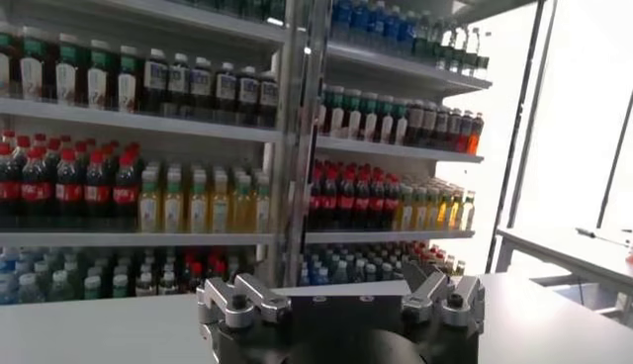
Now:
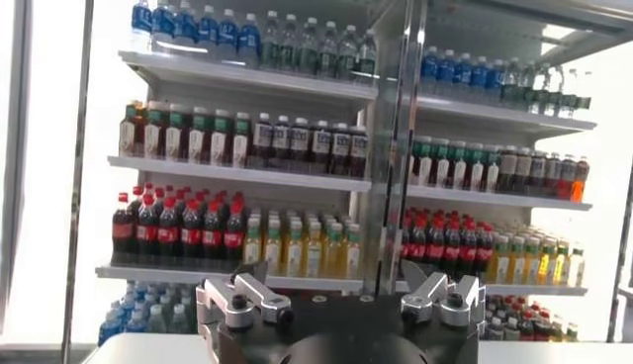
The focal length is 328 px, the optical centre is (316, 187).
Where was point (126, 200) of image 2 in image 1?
out of view
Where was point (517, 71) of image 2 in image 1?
[428, 26]
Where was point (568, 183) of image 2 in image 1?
[465, 137]
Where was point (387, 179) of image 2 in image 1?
[296, 130]
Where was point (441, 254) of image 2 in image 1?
[351, 205]
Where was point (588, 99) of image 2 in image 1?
[487, 59]
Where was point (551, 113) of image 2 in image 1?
[455, 70]
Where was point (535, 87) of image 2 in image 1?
[443, 43]
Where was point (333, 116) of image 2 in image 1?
[241, 58]
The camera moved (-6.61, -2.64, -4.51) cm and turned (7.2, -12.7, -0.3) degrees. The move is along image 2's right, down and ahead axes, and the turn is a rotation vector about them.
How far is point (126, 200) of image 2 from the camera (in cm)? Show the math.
In image 1: out of view, so can't triangulate
Estimated depth ~ 106.9 cm
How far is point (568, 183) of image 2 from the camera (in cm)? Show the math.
In image 1: (465, 137)
Lens distortion: small
Corrected for the turn = (465, 137) rotated by (-7.2, 12.7, 0.3) degrees = (562, 176)
Parallax in y = 176 - 183 = -7 px, too small to triangulate
Estimated depth ~ 136.8 cm
